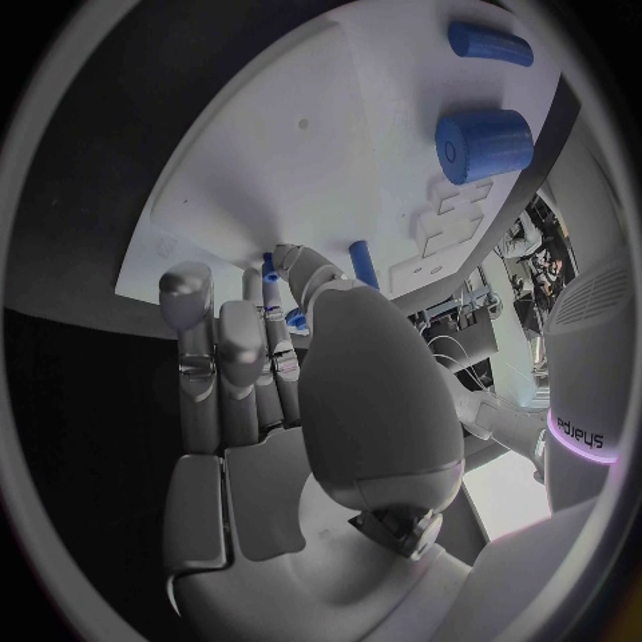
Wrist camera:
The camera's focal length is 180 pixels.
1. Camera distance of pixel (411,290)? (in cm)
35.0 cm
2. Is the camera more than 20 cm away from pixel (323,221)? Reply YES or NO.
NO
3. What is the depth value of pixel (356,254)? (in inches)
5.2 in
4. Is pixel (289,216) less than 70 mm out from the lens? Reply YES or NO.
NO
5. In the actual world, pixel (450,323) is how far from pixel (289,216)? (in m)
1.709 m
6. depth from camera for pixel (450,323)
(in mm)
1322 mm
